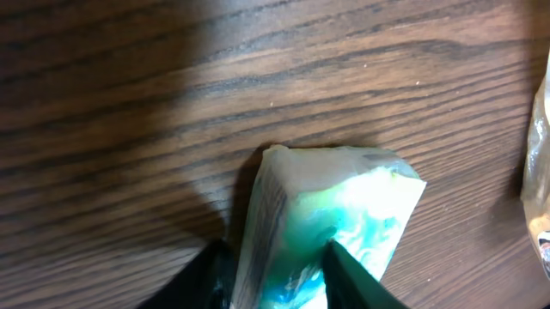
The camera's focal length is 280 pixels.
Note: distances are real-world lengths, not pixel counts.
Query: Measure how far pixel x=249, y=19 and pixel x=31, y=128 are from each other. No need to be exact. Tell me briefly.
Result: Approximately 6 cm.
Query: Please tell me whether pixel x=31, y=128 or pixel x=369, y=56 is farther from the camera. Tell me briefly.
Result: It's pixel x=369, y=56.
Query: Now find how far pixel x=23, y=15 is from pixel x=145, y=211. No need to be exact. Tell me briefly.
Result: roughly 5 cm
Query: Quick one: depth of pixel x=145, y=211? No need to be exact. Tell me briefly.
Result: Pixel x=145, y=211 sits about 8 cm away.
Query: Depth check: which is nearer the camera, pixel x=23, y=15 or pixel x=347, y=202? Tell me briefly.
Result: It looks like pixel x=23, y=15 is nearer.
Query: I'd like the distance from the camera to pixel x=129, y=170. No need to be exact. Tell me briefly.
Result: Pixel x=129, y=170 sits about 8 cm away.
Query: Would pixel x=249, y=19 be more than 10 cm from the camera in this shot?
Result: no
